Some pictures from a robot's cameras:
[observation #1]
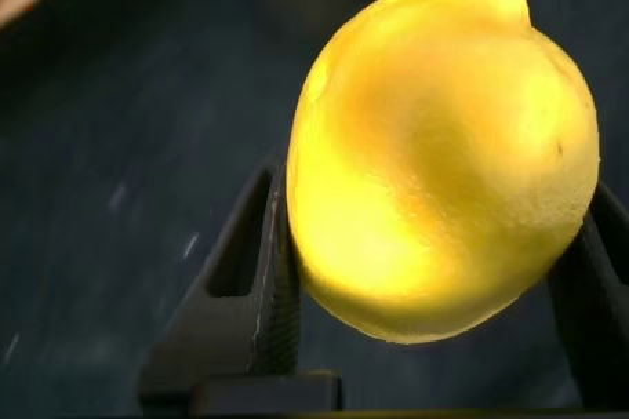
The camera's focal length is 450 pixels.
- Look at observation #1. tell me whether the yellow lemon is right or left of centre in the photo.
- Right.
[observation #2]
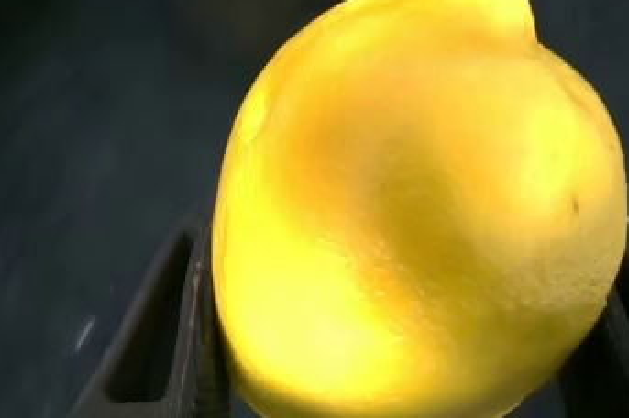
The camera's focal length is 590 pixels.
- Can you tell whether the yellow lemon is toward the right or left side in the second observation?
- Right.
